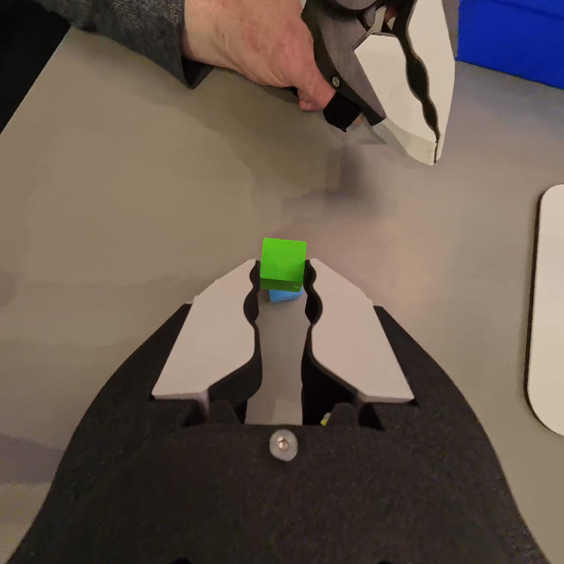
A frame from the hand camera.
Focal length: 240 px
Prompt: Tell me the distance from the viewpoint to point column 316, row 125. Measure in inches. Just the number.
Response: 9.3

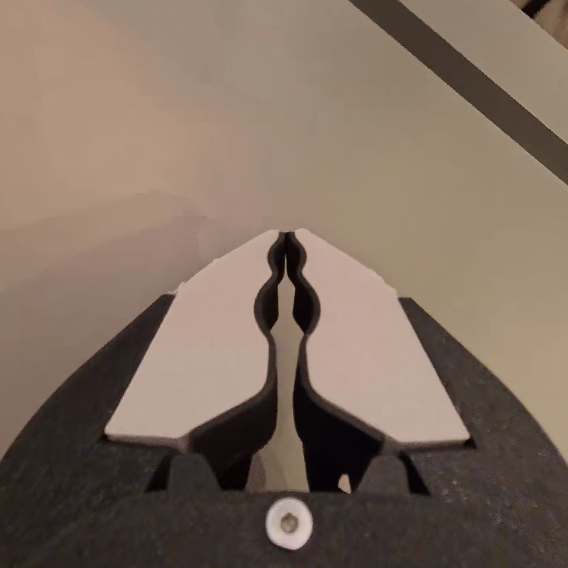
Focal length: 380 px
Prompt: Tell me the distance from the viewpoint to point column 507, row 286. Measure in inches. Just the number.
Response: 9.1

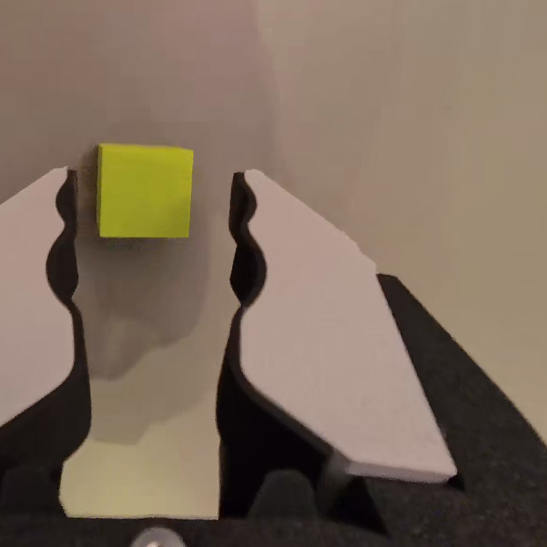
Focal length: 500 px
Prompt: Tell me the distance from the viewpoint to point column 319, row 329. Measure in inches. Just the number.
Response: 3.4

